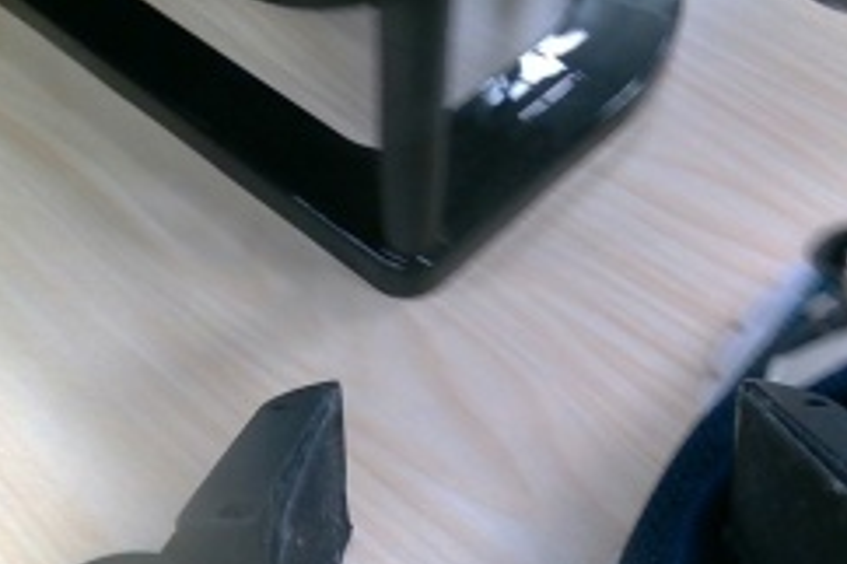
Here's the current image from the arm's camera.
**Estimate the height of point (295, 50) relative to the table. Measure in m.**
Its height is 0.000 metres.

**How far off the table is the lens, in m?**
The camera is at 0.174 metres.

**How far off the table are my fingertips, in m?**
The tips are 0.073 metres up.

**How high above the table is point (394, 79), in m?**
Its height is 0.067 metres.

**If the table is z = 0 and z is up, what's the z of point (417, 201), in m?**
It's 0.032 metres up.

